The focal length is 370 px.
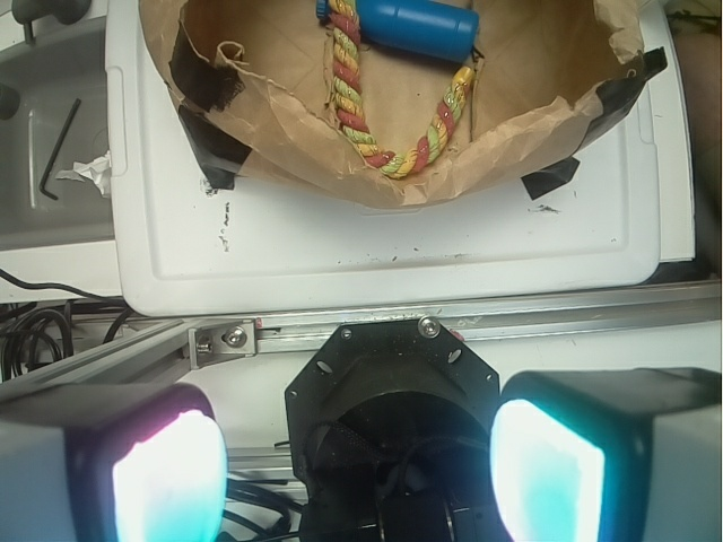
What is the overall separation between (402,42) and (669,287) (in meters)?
0.269

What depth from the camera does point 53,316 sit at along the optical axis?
28.9 cm

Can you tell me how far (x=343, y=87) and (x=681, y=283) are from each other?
0.294 metres

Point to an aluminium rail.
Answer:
(453,324)

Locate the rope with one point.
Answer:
(351,114)

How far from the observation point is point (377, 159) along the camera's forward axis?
9.80 inches

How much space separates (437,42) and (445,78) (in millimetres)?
25

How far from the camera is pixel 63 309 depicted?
11.40 inches

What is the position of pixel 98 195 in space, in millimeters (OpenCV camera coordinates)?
(-196, -65, 289)

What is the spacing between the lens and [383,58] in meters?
0.259

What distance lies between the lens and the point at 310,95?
255 mm

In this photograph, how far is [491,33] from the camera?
0.242 m

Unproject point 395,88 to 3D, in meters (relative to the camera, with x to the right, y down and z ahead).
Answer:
(0.037, -0.133, 0.259)

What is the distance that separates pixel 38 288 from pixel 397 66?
0.333 metres

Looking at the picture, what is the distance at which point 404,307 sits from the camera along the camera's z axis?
0.879 ft

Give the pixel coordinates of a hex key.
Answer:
(57, 148)

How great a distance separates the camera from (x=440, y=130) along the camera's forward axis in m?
0.248
